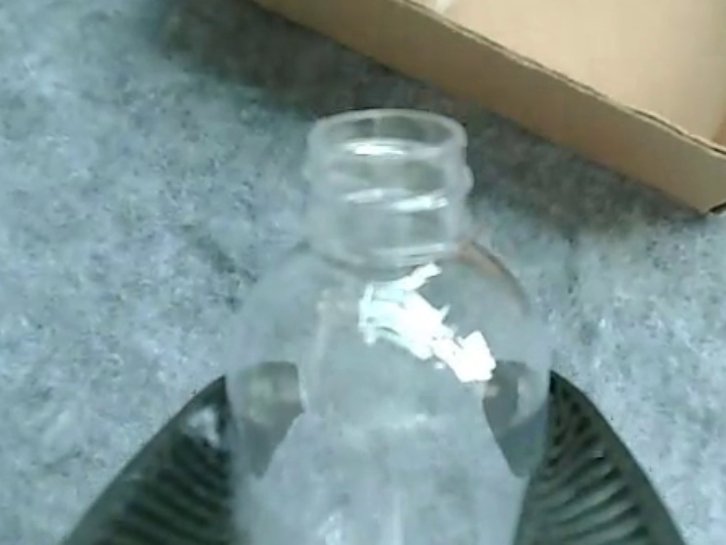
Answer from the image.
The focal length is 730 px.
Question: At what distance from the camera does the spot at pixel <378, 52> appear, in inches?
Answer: About 6.7 in

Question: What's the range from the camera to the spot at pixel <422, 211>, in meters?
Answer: About 0.096 m

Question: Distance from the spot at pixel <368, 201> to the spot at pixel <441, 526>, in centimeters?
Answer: About 4.4 cm

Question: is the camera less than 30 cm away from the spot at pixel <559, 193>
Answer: Yep

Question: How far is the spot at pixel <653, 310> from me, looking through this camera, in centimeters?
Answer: About 16.7 cm

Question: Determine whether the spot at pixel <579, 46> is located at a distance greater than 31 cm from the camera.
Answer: Nope

